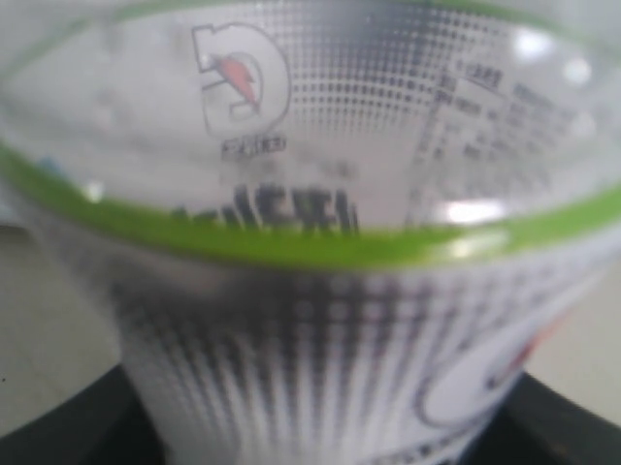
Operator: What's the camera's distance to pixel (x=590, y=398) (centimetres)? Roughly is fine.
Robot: I'd say 25 centimetres.
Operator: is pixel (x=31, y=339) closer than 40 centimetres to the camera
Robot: yes
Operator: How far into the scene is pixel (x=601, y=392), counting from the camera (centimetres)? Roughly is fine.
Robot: The camera is 26 centimetres from pixel (x=601, y=392).
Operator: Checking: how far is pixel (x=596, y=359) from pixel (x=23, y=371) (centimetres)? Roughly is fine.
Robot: Approximately 29 centimetres.
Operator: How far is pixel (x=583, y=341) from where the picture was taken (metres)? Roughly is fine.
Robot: 0.28 metres.
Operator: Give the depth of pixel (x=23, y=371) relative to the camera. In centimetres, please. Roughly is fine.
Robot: Around 18 centimetres.
